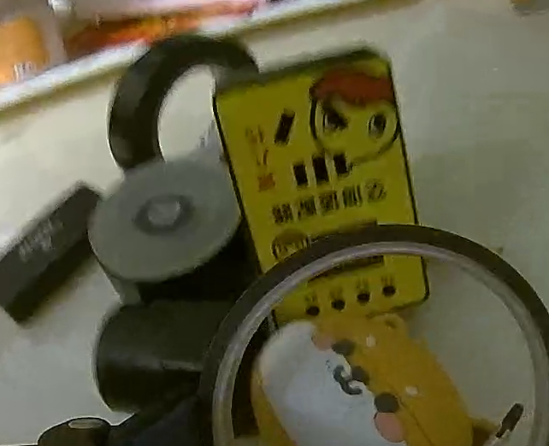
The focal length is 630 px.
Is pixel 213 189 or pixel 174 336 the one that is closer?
pixel 174 336

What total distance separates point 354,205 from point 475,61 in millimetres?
172

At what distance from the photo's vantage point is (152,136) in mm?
253

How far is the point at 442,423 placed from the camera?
154mm

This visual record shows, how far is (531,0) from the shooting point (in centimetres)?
35.7

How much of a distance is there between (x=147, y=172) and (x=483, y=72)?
183 millimetres

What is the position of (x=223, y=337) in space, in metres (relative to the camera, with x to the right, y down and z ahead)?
(-0.011, 0.023, 0.129)

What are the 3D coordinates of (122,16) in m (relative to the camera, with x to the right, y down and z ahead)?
(-0.108, -0.140, 0.419)

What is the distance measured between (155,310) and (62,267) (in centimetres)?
8.6

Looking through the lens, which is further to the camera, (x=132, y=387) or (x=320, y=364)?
(x=132, y=387)

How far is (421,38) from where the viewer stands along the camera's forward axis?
35.4cm

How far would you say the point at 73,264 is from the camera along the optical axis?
0.27 m

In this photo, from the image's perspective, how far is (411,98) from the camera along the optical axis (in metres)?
0.31

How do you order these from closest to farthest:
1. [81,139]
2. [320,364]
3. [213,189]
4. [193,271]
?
[320,364]
[193,271]
[213,189]
[81,139]

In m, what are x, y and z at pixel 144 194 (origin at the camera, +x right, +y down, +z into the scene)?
(-0.049, -0.011, 0.238)

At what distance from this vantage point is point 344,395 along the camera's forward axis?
0.16m

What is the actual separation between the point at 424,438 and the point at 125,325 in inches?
3.89

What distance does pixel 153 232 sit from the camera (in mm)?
223

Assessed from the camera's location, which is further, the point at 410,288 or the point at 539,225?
the point at 539,225

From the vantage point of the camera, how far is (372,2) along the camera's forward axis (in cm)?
39.3

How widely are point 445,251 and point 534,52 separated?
0.25m

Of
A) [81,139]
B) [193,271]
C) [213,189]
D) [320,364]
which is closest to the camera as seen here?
[320,364]

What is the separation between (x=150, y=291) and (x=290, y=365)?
0.07 metres
